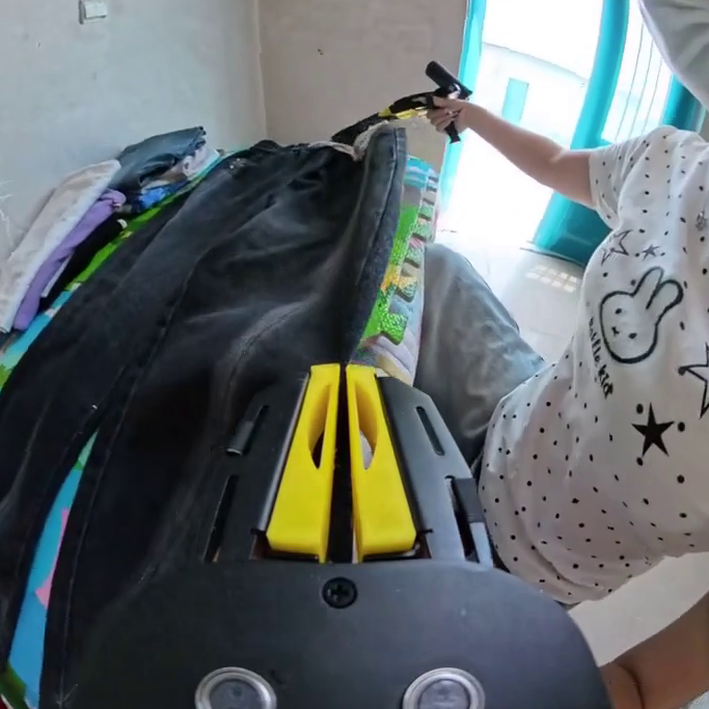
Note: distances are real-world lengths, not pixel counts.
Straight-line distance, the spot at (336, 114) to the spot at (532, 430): 1.87 m.
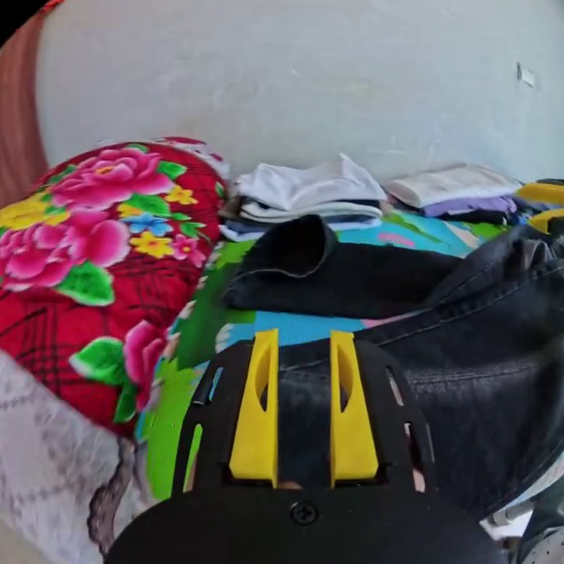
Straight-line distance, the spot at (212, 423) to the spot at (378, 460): 0.06 m.
